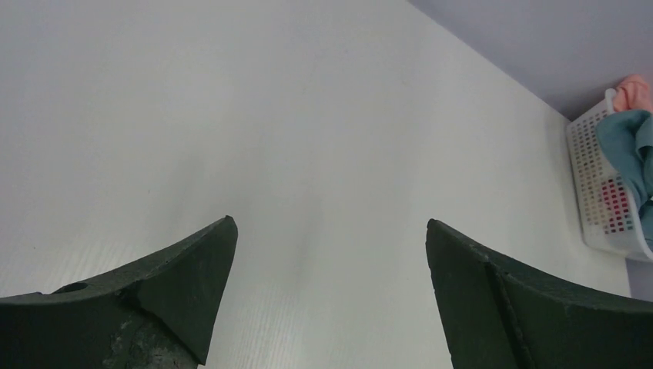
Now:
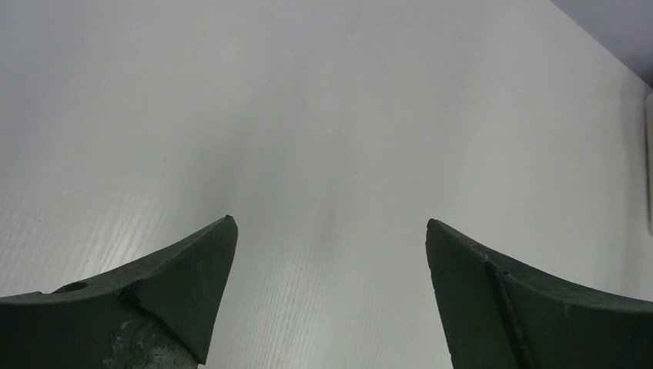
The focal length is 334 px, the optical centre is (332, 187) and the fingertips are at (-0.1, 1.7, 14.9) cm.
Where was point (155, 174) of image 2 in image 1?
[140, 205]
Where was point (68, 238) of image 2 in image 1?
[60, 264]
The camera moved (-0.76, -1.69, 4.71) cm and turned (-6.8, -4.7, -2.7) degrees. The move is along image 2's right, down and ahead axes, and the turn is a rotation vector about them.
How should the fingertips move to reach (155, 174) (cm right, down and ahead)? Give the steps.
Same point in image 1: (140, 205)
Lens distortion: small, but there's too little parallax to triangulate reliably
Estimated depth ≈ 26.3 cm
Right of the camera = (x - centre x) × depth / focal length = (155 - 332) × 26.3 / 334 = -13.9 cm
Down from the camera = (y - centre y) × depth / focal length = (174 - 187) × 26.3 / 334 = -1.0 cm
Offset = (right, down, depth) - fingertips = (-13.9, -1.0, 26.3) - (-0.1, 1.7, 14.9) = (-13.8, -2.7, 11.4) cm
Between the fingers? no
